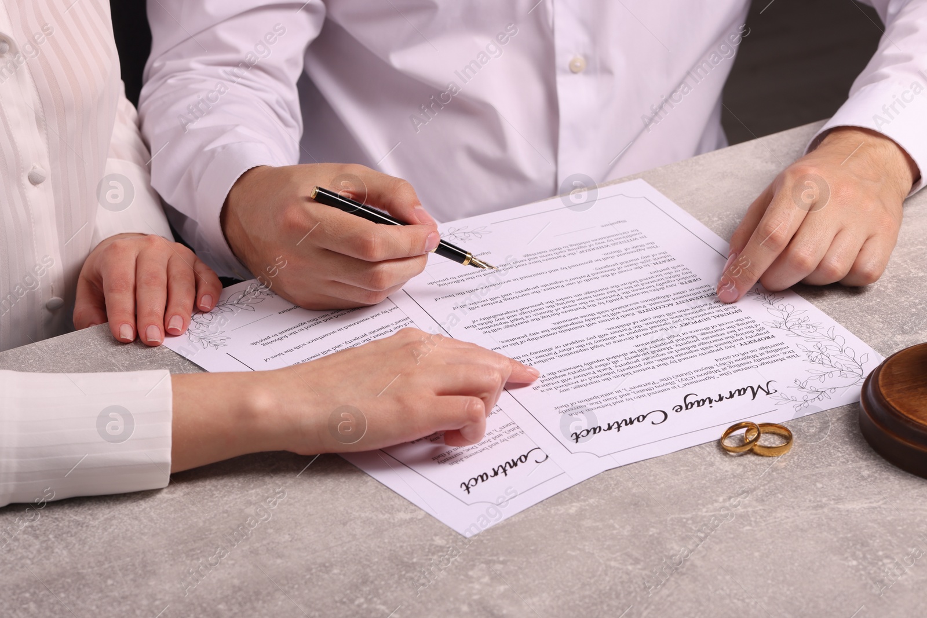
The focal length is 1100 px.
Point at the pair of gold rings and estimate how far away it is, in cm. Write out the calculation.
Location: (755, 437)
Opposite edges: (721, 437), (791, 439)
Apparent size = sqrt((791 - 721)^2 + (439 - 437)^2) = 70 px
Real size ≈ 3.9 cm
Distance = focal length * real size / apparent size = 1100 * 3.9 / 70 = 61.3 cm
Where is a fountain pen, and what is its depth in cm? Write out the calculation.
Location: (389, 219)
Opposite edges: (313, 190), (494, 268)
Apparent size = sqrt((494 - 313)^2 + (268 - 190)^2) = 197 px
Real size ≈ 13.2 cm
Distance = focal length * real size / apparent size = 1100 * 13.2 / 197 = 73.7 cm
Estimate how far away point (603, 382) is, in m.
0.658
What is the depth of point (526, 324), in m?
0.712
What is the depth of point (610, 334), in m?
0.696
